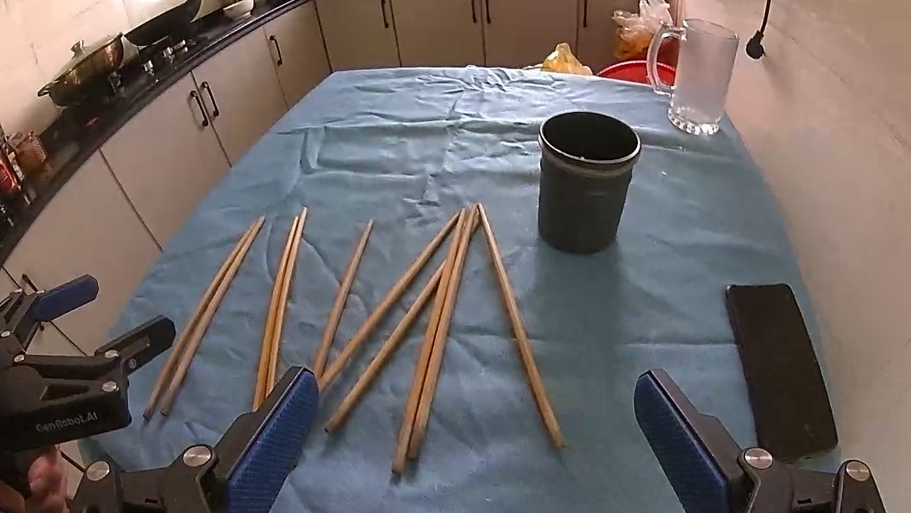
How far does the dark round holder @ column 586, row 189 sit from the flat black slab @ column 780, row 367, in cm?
About 21.5 cm
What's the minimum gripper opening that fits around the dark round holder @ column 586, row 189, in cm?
About 7.2 cm
